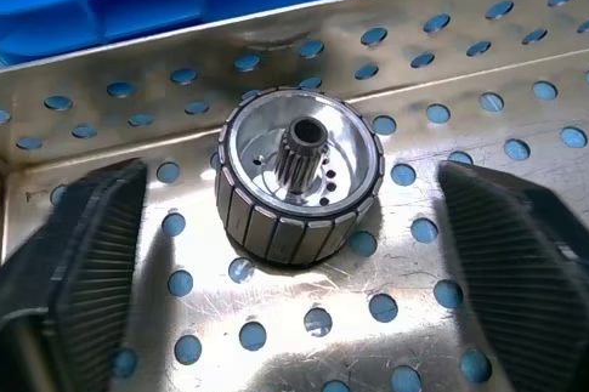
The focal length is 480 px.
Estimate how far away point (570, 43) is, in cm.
13.2
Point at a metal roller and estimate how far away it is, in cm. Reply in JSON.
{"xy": [300, 158], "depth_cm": 9.2}
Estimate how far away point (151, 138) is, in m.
0.131
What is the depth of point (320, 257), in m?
0.111
